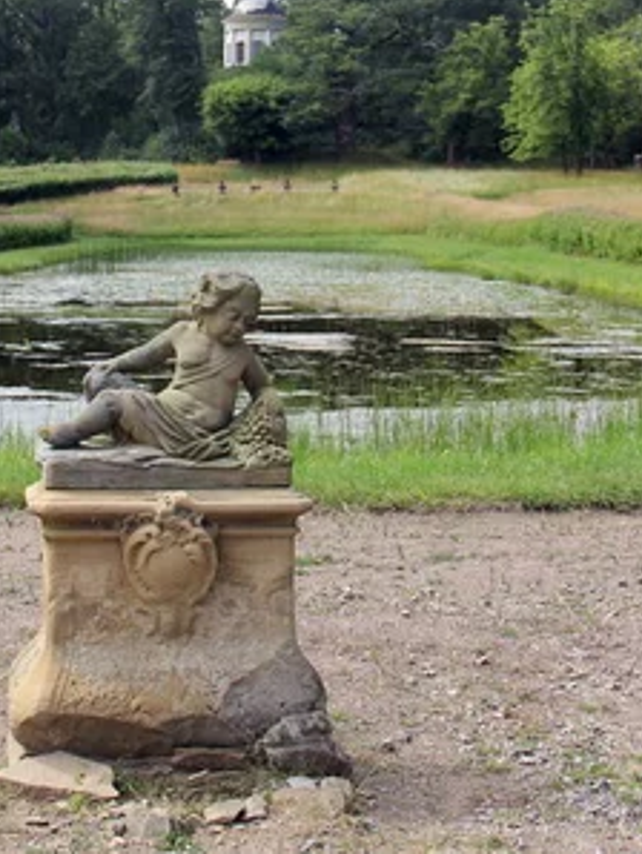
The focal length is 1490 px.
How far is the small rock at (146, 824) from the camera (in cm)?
486.7
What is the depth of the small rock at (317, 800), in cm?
504.3
